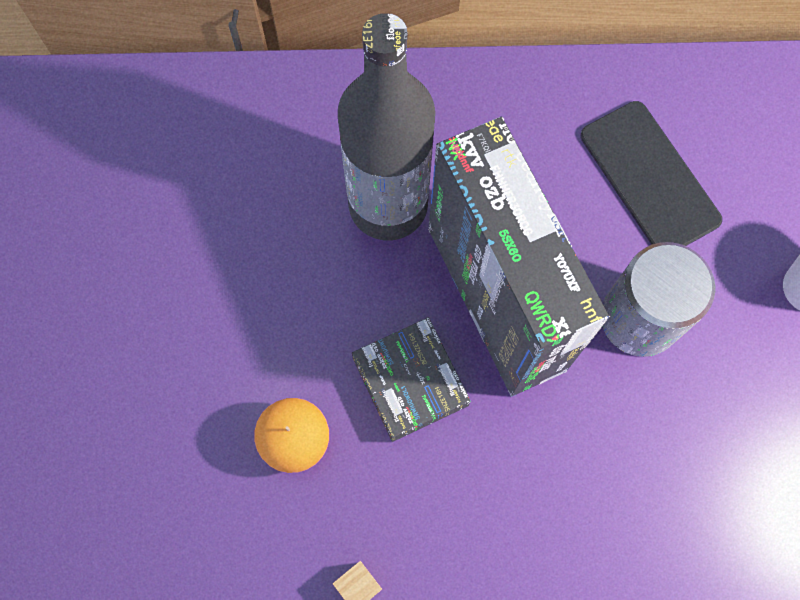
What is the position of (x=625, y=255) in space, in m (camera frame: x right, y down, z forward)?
(0.212, -0.042, 0.933)

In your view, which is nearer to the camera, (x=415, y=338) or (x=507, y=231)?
(x=507, y=231)

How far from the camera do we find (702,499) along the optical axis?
87.0cm

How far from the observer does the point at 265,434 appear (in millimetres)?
830

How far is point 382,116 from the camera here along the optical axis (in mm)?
726

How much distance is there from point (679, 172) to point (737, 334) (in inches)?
6.43

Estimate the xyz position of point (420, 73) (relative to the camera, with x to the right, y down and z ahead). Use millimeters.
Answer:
(20, -225, 985)

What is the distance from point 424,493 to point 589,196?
0.322 m

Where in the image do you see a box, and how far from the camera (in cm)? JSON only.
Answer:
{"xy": [410, 379], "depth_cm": 87.0}

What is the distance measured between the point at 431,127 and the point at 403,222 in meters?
0.150

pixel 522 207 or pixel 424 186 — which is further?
pixel 424 186

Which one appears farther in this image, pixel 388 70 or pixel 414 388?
pixel 414 388

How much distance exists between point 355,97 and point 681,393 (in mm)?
404

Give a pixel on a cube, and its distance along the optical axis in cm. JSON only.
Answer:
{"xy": [357, 584], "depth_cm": 82.1}

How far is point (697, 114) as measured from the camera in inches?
38.34

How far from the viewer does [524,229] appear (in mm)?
736

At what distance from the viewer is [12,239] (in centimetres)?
93.5

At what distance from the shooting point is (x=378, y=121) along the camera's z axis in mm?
730

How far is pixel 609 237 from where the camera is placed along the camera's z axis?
938 millimetres
